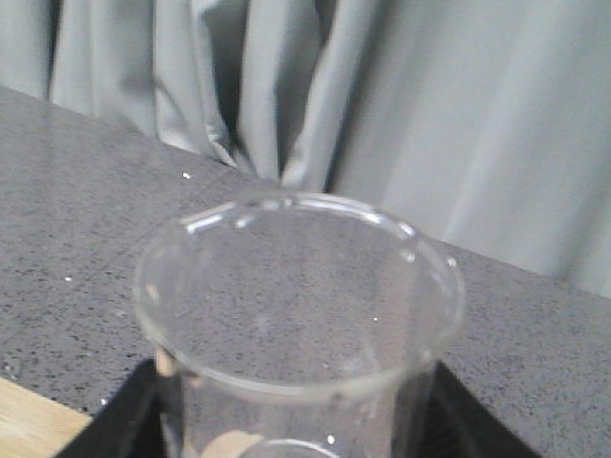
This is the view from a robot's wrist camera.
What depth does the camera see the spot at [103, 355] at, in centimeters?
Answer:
32
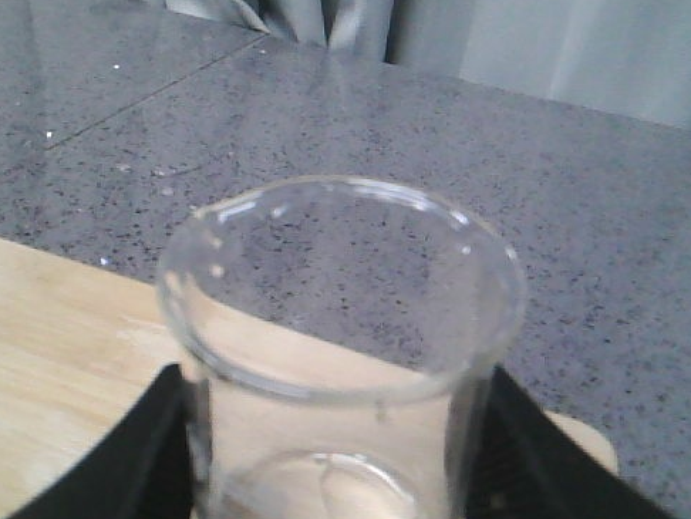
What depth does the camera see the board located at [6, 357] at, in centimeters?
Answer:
15
